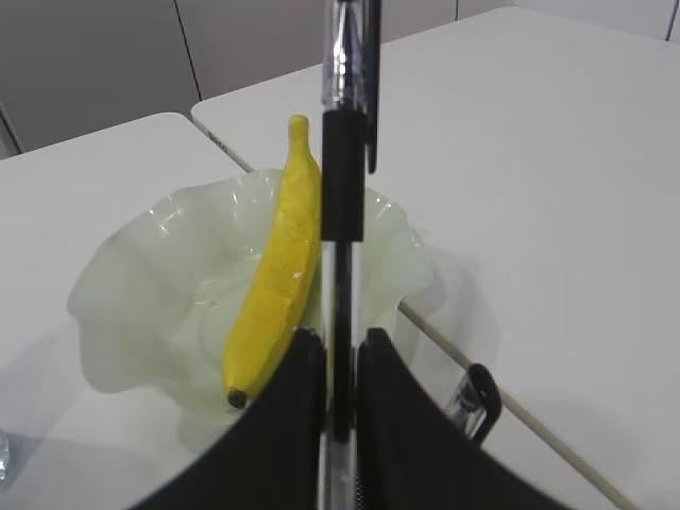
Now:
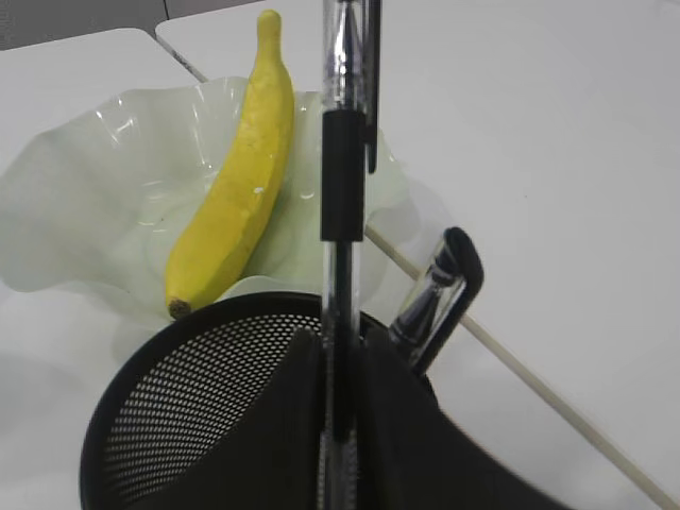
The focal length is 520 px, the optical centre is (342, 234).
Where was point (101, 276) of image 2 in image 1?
[164, 365]
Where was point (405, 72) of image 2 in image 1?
[423, 139]
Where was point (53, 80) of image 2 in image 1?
[104, 170]
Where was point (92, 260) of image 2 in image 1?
[155, 350]
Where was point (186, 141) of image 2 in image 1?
[229, 229]
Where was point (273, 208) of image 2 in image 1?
[311, 288]
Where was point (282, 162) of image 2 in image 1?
[316, 245]
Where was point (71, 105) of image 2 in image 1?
[122, 194]
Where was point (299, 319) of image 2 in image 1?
hidden
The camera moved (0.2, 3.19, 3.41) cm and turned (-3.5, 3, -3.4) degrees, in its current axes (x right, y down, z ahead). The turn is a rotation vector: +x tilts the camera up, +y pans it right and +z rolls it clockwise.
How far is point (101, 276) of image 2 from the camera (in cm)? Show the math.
Match in image 1: (164, 365)
Lens distortion: small
With the camera's turn undone = (164, 365) rotated by (3.5, -3, 3.4) degrees = (129, 322)
Disparity in y = 322 - 276 = 46 px
Pixels from centre = 322 - 234 = 88 px
Depth = (focal length * move down - pixels from centre * move ahead) / disparity = (520 * 3.19 - 88 * 3.41) / 46 = (1658.8 - 300.08) / 46 = 1358.72 / 46 = 29.5 cm
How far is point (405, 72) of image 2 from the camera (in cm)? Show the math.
Match in image 1: (423, 139)
Lens distortion: small
With the camera's turn undone = (423, 139) rotated by (3.5, -3, 3.4) degrees = (403, 111)
Disparity in y = 111 - 72 = 39 px
Pixels from centre = 111 - 234 = -123 px
Depth = (focal length * move down - pixels from centre * move ahead) / disparity = (520 * 3.19 - (-123) * 3.41) / 39 = (1658.8 - (-419.43)) / 39 = 2078.23 / 39 = 53.3 cm
